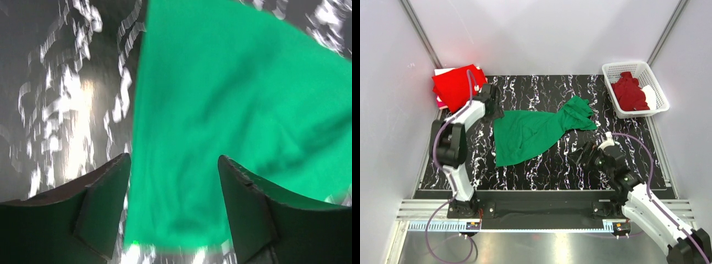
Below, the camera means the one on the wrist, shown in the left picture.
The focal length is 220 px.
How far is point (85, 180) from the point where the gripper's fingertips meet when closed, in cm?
6.6

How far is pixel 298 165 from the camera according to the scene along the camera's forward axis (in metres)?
0.294

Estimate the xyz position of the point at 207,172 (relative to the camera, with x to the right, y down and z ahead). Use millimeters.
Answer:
(39, 49, 273)

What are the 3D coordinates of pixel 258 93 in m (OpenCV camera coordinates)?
(0.098, -0.049, 0.257)

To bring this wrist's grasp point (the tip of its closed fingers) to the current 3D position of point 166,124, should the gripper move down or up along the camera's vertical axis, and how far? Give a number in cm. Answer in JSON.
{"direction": "up", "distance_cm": 3.1}

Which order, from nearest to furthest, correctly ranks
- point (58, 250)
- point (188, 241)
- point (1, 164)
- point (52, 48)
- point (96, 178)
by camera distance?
point (58, 250)
point (96, 178)
point (52, 48)
point (1, 164)
point (188, 241)

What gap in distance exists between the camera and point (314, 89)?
26.8 centimetres

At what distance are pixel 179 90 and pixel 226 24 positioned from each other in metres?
0.086

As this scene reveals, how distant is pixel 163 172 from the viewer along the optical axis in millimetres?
264

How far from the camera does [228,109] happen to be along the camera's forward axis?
0.256m

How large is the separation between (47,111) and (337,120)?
35.9cm

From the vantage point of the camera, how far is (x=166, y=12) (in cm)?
21.7

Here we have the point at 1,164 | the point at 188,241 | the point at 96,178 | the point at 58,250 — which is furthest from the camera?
the point at 188,241

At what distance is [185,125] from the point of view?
0.830 ft

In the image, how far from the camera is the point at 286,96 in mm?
265

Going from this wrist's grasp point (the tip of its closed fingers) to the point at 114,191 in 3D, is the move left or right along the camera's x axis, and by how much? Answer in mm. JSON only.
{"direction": "left", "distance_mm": 31}

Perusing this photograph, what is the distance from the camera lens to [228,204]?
0.123 meters

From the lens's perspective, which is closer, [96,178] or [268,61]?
[96,178]

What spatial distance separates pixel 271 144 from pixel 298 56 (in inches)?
4.39

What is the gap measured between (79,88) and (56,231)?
0.631 ft

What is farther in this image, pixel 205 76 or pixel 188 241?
pixel 188 241

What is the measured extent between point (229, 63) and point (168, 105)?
0.275 feet

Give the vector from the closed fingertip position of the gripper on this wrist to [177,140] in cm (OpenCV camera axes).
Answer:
(0.3, -1.1, 10.7)

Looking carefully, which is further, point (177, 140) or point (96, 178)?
point (177, 140)

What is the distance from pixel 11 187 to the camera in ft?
0.786

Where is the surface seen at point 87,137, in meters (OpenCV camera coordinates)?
(-0.100, 0.004, 0.239)

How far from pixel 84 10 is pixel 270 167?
0.931 ft
